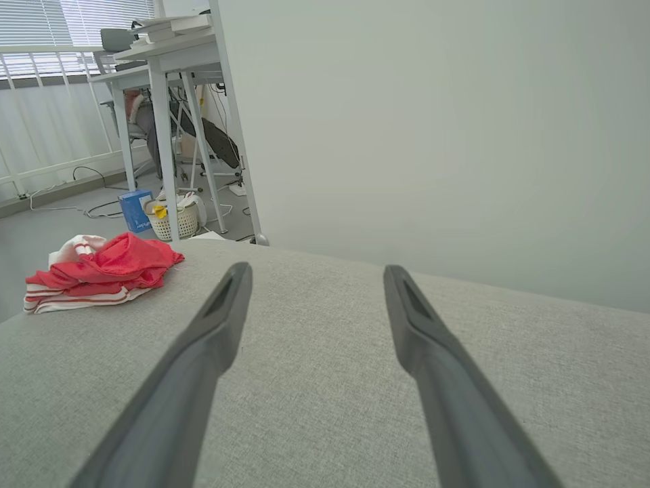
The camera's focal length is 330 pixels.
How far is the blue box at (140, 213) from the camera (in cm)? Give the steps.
Actual size ≈ 18.9 cm
Opposite edges: (133, 191), (145, 229)
Size in pixels = sqrt((145 - 133)^2 + (229 - 191)^2) = 40 px
Distance = focal length * actual size / size in pixels = 330 * 18.9 / 40 = 155.9 cm
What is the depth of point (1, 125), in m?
2.100
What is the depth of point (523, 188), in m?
0.469
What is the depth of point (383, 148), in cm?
56.7
